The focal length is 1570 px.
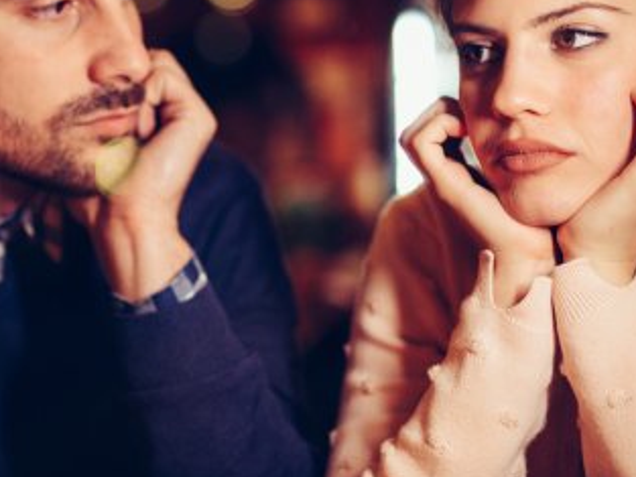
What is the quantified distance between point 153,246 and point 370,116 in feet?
14.0

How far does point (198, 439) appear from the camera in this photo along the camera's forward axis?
4.82 feet

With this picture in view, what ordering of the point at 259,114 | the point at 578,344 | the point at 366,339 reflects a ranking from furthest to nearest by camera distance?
the point at 259,114 → the point at 366,339 → the point at 578,344

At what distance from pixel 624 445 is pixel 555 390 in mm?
232

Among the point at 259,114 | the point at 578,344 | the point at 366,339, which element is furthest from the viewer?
the point at 259,114

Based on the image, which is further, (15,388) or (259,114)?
(259,114)

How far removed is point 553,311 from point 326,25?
14.5ft

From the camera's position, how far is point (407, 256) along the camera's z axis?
1.59 metres

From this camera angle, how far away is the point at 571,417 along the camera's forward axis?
4.83 feet

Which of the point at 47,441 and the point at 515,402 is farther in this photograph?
the point at 47,441

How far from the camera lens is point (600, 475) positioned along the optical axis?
1276 millimetres

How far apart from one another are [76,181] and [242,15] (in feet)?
13.4

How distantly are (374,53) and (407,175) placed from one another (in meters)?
0.51

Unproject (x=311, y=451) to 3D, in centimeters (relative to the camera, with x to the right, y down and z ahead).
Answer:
(-1, 22, 159)

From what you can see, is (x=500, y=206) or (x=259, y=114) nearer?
(x=500, y=206)

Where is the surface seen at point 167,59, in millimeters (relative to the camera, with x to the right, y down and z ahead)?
(-162, -193, 1691)

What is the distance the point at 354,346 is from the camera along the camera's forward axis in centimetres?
155

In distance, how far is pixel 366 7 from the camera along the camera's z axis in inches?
225

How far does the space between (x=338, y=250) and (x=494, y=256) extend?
4019 mm

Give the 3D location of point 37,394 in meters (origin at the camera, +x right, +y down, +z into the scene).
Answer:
(-0.30, 0.17, 1.66)

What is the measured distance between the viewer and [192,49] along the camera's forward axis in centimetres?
559

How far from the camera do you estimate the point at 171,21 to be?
18.4ft

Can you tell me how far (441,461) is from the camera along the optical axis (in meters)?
1.30
